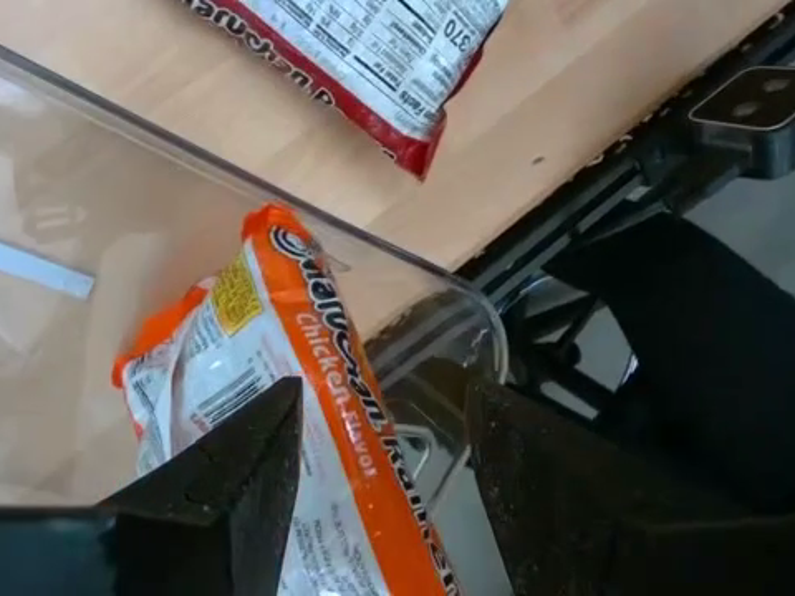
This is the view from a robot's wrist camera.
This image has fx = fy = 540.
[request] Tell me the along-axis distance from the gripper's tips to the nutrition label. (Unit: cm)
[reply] 10.7
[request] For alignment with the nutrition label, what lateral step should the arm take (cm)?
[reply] right 1.1
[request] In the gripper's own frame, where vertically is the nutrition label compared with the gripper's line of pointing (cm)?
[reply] up 7.6
